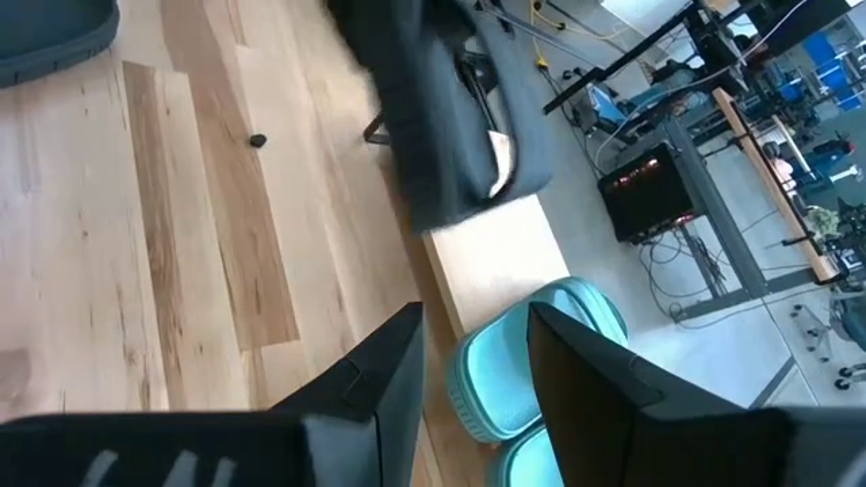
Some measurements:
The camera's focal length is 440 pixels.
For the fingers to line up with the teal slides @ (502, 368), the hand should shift 3.6 cm to the right.
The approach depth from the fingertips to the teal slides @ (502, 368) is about 17.8 cm.
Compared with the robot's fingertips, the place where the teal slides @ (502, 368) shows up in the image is lower.
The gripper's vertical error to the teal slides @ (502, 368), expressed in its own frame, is 14.5 cm down.
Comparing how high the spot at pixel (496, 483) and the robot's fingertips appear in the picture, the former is lower.
